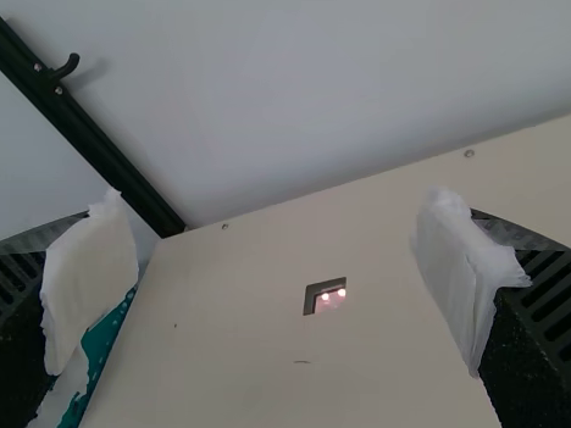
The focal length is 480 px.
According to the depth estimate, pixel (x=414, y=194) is 28 inches from the camera.
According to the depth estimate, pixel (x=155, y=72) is 30 inches from the camera.
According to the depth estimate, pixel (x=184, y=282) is 33 inches from the camera.
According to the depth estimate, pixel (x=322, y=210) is 31 inches from the camera.
